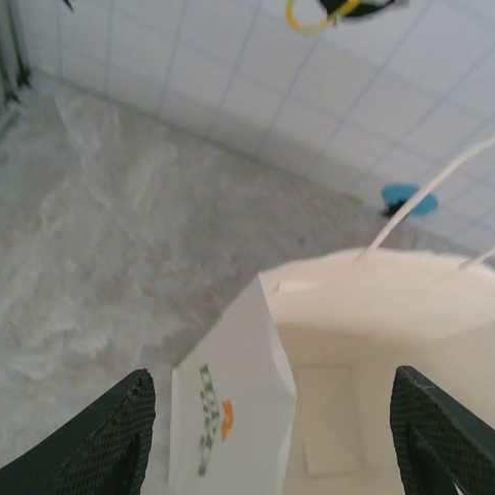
(1) by how far is the handle at (308, 30) above or below the gripper axis in the wrist cam image
[mm]
Solution: Up by 83 millimeters
(2) Say how far the tool tip is from the paper bag at (332, 322). [mm]
Solution: 245 millimeters
(3) How far should you strafe to line up with the handle at (308, 30) in mm?
Solution: Right by 39 millimeters
